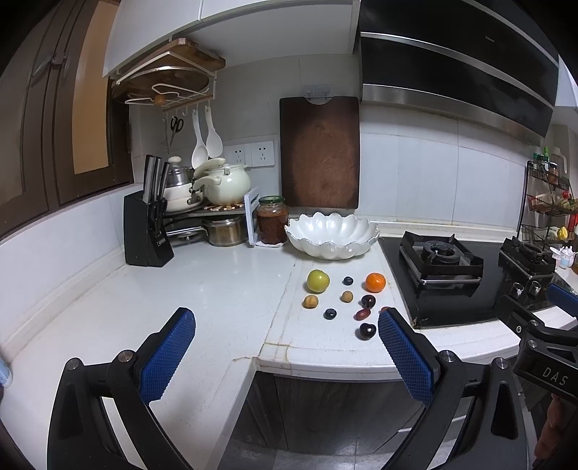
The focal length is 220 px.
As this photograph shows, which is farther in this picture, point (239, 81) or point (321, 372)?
point (239, 81)

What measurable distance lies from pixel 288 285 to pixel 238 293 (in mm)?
114

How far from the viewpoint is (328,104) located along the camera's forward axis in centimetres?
60.9

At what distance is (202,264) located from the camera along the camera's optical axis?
0.60 m

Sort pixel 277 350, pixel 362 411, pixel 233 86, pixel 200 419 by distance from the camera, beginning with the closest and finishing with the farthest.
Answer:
pixel 200 419 → pixel 277 350 → pixel 362 411 → pixel 233 86

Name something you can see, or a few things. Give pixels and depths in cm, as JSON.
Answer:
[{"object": "white bench", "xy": [224, 289], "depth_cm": 48.8}, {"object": "orange", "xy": [375, 282], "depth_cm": 43.4}, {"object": "scalloped white bowl", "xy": [332, 235], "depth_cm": 73.5}, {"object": "small dark berry", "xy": [347, 280], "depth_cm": 47.8}, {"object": "green apple", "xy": [318, 280], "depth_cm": 44.3}]

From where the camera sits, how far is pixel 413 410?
0.35 m

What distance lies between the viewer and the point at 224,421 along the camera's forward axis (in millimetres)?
204

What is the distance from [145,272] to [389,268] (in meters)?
0.69

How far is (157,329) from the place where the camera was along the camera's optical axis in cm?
35.6

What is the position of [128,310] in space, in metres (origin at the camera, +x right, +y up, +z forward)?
(-0.366, -0.149, 0.403)

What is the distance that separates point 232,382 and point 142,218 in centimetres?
50.0

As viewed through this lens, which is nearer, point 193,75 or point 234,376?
point 234,376

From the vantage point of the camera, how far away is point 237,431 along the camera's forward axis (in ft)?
0.76

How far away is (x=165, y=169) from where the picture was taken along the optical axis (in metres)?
0.54

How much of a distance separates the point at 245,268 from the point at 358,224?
1.309 feet

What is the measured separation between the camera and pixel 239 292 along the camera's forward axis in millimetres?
475

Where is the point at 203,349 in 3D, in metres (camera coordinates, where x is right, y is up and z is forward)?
(-0.136, -0.171, 0.321)
